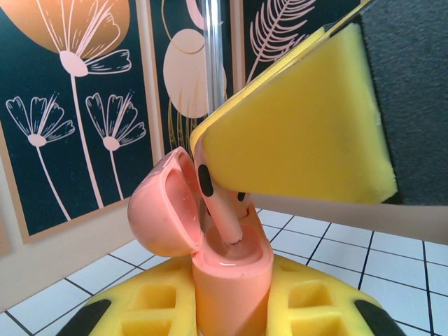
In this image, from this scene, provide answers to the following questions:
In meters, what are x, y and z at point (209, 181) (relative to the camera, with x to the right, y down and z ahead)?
(-0.003, 0.003, 0.069)

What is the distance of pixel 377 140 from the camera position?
0.050 meters

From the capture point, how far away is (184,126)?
0.810 metres

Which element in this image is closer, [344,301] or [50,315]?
[344,301]

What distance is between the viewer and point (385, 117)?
0.050m

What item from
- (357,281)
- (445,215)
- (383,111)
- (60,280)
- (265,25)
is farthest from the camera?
(265,25)

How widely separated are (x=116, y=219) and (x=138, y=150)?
0.168 metres

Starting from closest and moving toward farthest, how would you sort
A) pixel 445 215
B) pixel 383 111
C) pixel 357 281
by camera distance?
pixel 383 111
pixel 357 281
pixel 445 215

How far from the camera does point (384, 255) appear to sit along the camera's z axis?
573 mm

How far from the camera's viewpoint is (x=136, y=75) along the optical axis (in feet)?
2.129

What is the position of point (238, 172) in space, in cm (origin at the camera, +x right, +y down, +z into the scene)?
(0.4, 0.1, 6.3)

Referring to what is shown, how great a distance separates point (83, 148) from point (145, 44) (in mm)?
294

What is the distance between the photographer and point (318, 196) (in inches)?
2.23

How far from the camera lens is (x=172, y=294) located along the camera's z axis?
0.220 feet

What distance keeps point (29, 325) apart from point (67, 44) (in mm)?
488

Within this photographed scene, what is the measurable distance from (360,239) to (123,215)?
1.825 feet

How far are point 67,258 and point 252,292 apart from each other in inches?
23.66

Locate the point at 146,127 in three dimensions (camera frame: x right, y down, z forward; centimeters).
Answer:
(-19.1, -10.4, 68.9)

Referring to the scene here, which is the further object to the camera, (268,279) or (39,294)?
(39,294)

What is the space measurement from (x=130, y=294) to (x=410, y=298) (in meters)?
0.543

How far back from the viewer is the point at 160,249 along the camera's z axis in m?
0.066

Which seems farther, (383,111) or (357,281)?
(357,281)

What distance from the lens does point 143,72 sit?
664 millimetres
